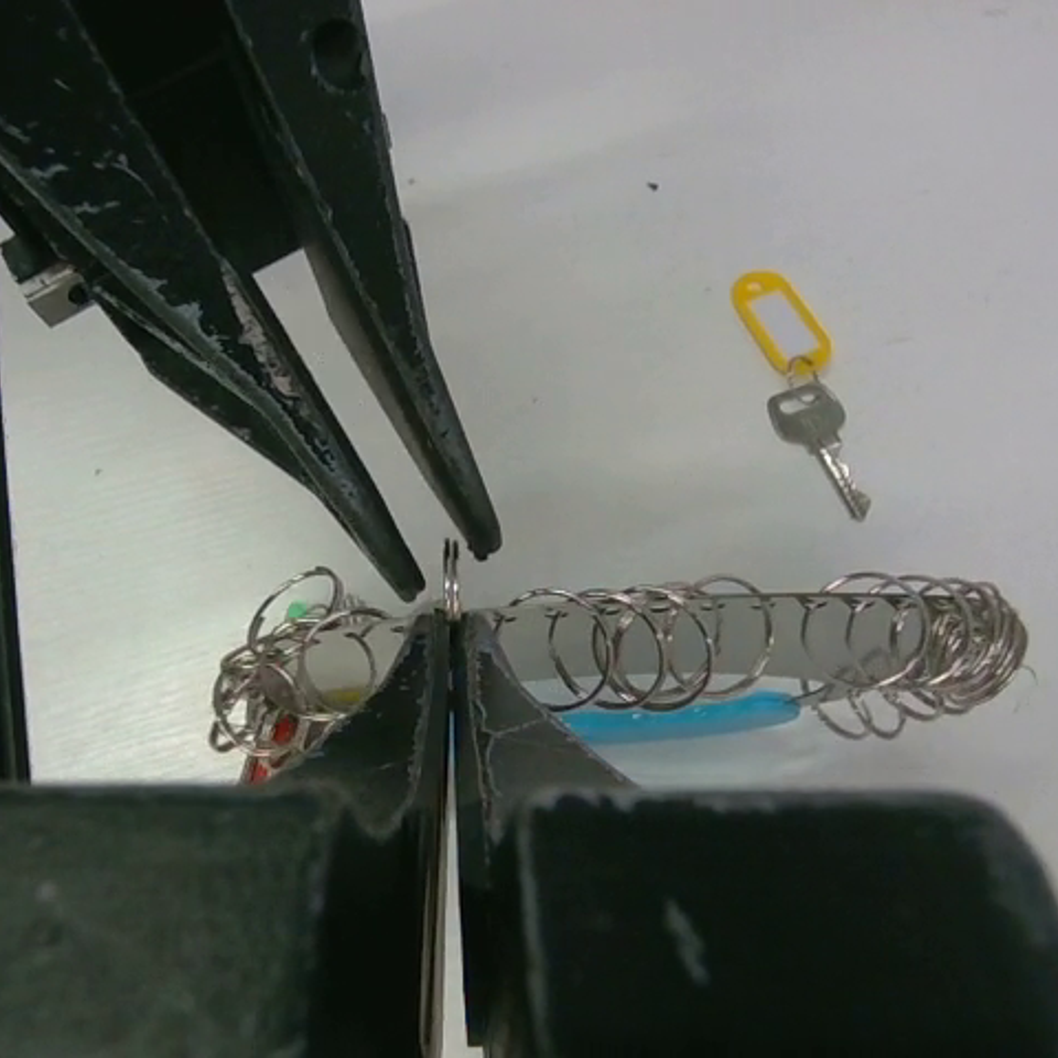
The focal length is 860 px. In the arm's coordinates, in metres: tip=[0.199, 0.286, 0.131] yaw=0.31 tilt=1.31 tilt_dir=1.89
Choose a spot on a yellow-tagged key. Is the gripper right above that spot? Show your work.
Yellow-tagged key: pixel (785, 329)
Going straight down, the gripper lands at: (471, 752)
Error right in the picture ≈ 0.116 m
Error up in the picture ≈ 0.150 m
Picture right, in the arm's axes = (cos(yaw), sin(yaw)) = (cos(0.31), sin(0.31)) = (0.952, 0.305)
Picture up, in the arm's axes = (-sin(yaw), cos(yaw)) = (-0.305, 0.952)
Move = error right * picture right + error up * picture up = 0.116 * (0.952, 0.305) + 0.150 * (-0.305, 0.952) = (0.065, 0.178) m
Target = tip + move = (0.199, 0.286) + (0.065, 0.178) = (0.264, 0.464) m
Length of the move = sqrt(0.065^2 + 0.178^2) = 0.189 m
Lined up (within 0.02 m)? 0.189 >= 0.02, so no
